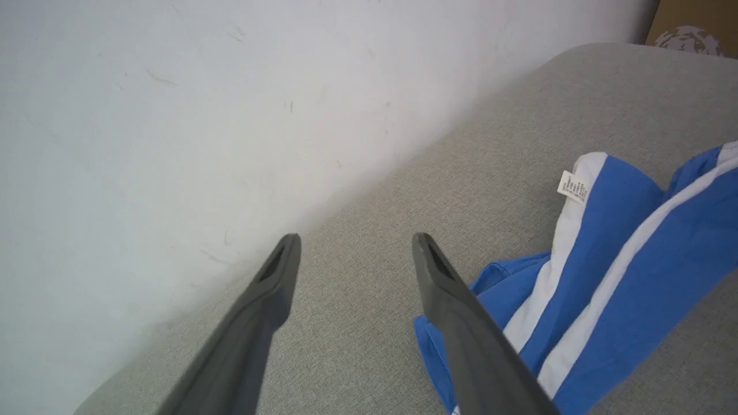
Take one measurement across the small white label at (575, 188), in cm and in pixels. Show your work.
True size ≈ 2.5 cm
Endpoints: (560, 181), (588, 194)
Size in pixels = sqrt((588 - 560)^2 + (194 - 181)^2) = 31 px
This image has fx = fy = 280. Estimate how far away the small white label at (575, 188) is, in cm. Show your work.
Distance from the camera = focal length * true size / size in pixels = 280 * 2.5 / 31 = 22.6 cm
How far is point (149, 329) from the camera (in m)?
0.464
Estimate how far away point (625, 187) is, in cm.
23.4
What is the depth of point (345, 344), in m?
0.270
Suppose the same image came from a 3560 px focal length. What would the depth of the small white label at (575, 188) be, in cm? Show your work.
Distance from the camera = focal length * true size / size in pixels = 3560 * 2.5 / 31 = 287.1 cm
